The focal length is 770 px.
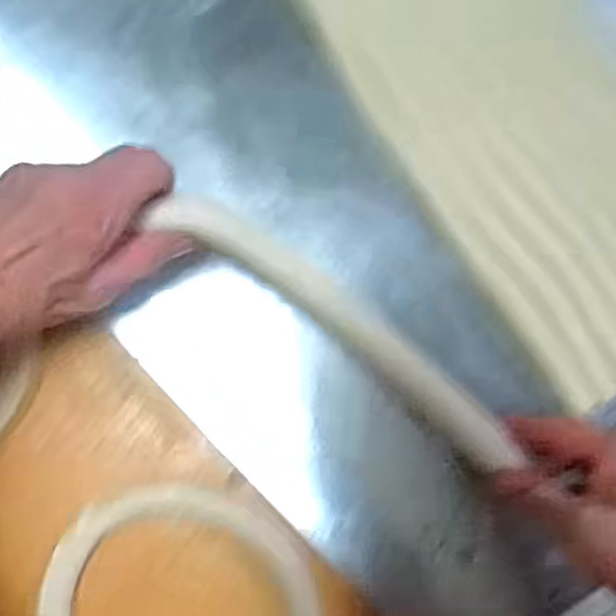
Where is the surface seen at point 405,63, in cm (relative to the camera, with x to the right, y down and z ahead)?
(6.3, -15.8, 50.3)

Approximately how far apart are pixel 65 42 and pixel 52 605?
34.2 cm

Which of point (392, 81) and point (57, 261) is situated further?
point (392, 81)

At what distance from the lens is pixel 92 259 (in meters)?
0.358

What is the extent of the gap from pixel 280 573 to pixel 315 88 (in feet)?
1.006

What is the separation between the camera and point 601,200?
501 mm

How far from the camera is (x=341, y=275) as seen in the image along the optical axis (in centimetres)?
49.3

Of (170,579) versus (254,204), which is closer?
(170,579)

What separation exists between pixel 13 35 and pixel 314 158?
20.4cm

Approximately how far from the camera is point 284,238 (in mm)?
495

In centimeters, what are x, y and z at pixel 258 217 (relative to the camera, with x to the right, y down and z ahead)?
(-3.2, -5.7, 49.5)

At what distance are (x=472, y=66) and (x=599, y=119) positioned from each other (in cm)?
9.0

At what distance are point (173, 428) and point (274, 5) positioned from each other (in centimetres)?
28.0

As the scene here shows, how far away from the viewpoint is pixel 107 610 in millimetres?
443

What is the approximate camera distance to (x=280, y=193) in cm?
49.9

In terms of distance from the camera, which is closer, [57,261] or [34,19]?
[57,261]

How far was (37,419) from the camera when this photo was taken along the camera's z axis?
0.450m

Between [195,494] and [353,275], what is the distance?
168 mm

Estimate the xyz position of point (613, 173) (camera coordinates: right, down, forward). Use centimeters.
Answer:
(19.9, -8.7, 50.2)

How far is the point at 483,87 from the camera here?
19.95 inches

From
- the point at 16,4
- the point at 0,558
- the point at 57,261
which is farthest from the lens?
the point at 16,4

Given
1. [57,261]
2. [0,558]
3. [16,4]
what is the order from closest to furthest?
[57,261], [0,558], [16,4]

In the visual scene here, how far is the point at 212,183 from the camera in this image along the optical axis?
1.629ft
